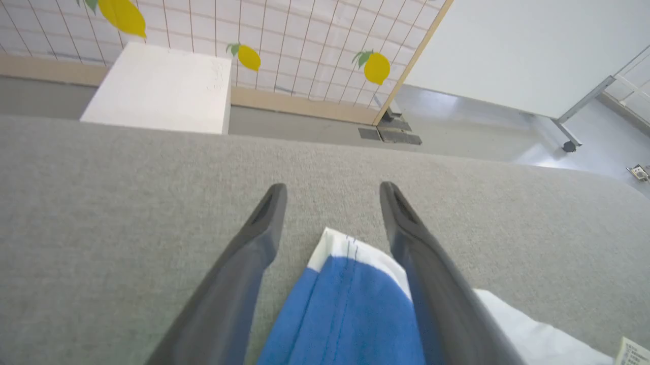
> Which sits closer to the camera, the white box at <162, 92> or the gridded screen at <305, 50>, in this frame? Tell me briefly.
The white box sits closer.
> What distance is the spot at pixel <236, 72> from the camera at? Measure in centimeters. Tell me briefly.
Around 63.6 centimetres.
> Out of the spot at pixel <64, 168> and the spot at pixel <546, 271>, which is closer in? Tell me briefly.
The spot at pixel <64, 168> sits closer.
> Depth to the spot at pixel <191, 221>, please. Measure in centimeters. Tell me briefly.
The spot at pixel <191, 221> sits about 14.0 centimetres away.
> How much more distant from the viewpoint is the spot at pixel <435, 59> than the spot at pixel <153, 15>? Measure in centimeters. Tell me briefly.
That's about 39.1 centimetres.
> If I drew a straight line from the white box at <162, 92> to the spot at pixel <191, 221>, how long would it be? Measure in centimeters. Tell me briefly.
Around 45.9 centimetres.
